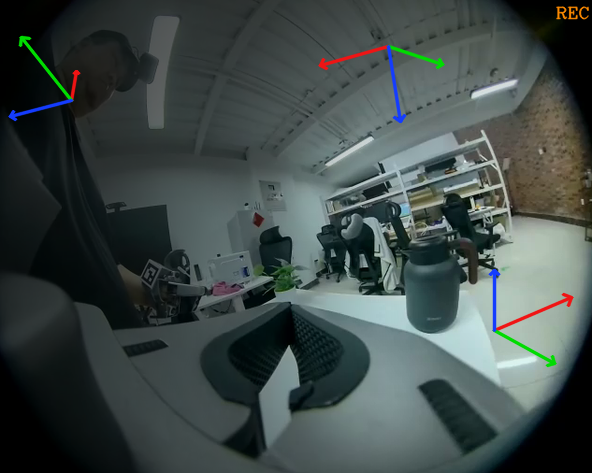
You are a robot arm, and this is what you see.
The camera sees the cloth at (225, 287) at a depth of 0.95m.
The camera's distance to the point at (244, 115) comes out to 1.60m.
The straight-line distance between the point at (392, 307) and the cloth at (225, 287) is 1.02m.
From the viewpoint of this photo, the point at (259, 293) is 1.45m away.
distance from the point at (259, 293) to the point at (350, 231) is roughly 1.16m
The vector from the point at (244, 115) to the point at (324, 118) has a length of 1.22m.
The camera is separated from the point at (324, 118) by 1.77m.
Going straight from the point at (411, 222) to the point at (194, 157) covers 3.87m.
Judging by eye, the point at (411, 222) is 2.06m from the camera.
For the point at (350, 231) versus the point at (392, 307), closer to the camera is the point at (392, 307).
